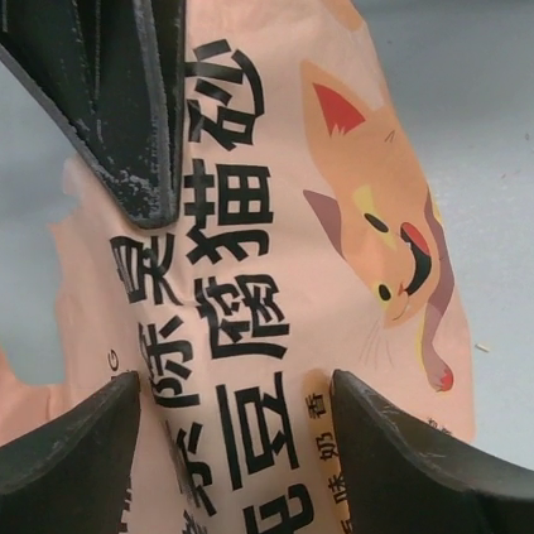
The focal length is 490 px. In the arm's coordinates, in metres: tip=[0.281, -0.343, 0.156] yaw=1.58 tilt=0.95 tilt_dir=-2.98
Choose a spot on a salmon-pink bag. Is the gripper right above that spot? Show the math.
Salmon-pink bag: pixel (301, 268)
Going straight down, the gripper lands at: (235, 365)
Error right in the picture ≈ 0.020 m
Error up in the picture ≈ 0.029 m
Picture right, in the arm's axes = (cos(yaw), sin(yaw)) = (cos(1.58), sin(1.58)) = (-0.009, 1.000)
Picture up, in the arm's axes = (-sin(yaw), cos(yaw)) = (-1.000, -0.009)
Move = error right * picture right + error up * picture up = 0.020 * (-0.009, 1.000) + 0.029 * (-1.000, -0.009) = (-0.029, 0.020) m
Target = tip + move = (0.281, -0.343) + (-0.029, 0.020) = (0.252, -0.323) m
Length of the move = sqrt((-0.029)^2 + 0.020^2) = 0.035 m
Lined up (within 0.02 m)? 0.035 >= 0.02, so no
